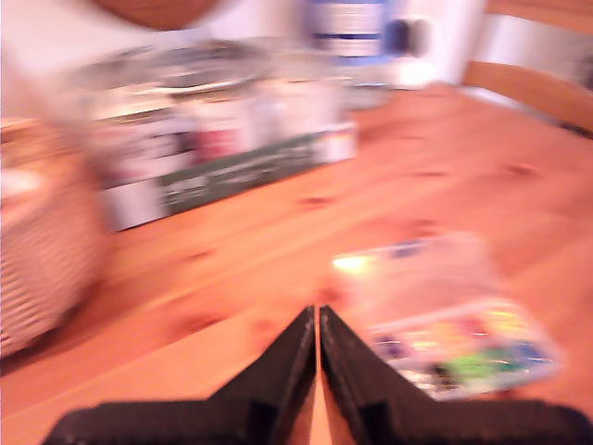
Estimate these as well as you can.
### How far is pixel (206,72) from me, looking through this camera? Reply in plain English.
The estimated depth of pixel (206,72) from the camera is 50.5 cm.

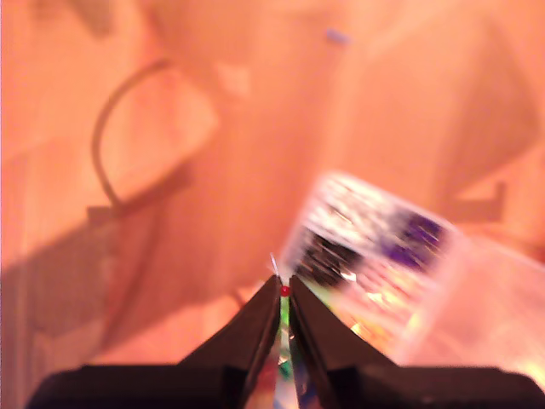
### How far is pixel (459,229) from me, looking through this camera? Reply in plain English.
The estimated depth of pixel (459,229) from the camera is 17.8 cm.

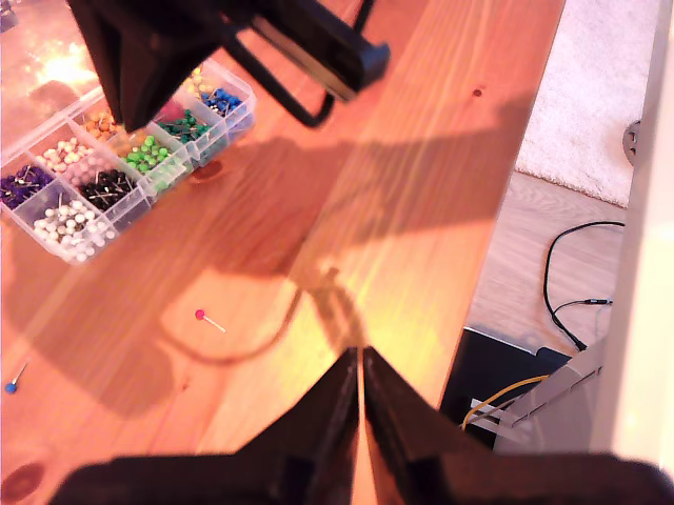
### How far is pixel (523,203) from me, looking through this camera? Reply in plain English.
The estimated depth of pixel (523,203) from the camera is 118.8 cm.

